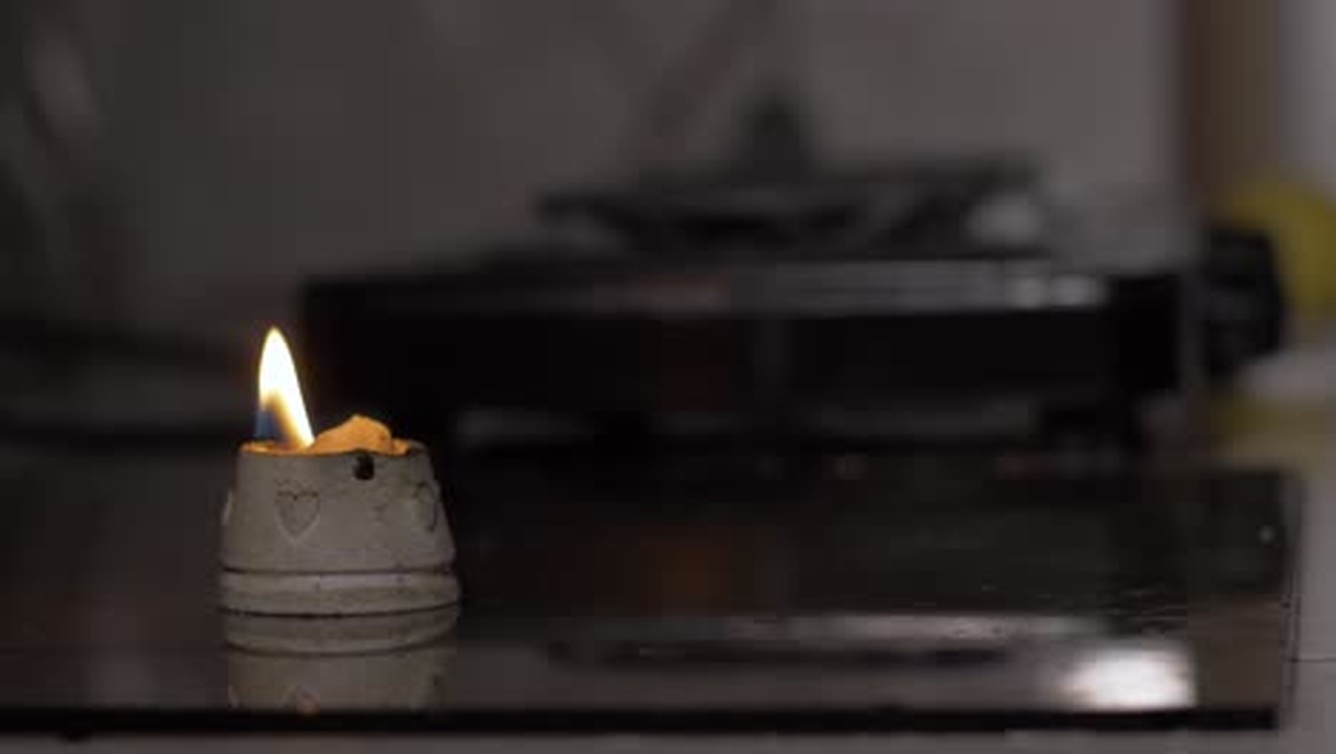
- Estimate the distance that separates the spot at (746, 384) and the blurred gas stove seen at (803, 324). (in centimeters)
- 3.2 cm
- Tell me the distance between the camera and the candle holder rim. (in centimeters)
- It's roughly 105.7 cm from the lens.
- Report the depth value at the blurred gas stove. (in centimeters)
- It's roughly 160.9 cm from the lens.
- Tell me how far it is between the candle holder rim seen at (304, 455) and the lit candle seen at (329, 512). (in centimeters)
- Roughly 1.6 cm.
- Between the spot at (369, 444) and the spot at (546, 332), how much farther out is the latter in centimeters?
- Around 56.5 cm deeper.
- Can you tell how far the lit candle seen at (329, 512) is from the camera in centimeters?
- About 105.4 cm from the camera.
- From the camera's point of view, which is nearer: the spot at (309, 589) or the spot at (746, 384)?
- Looks like the spot at (309, 589).
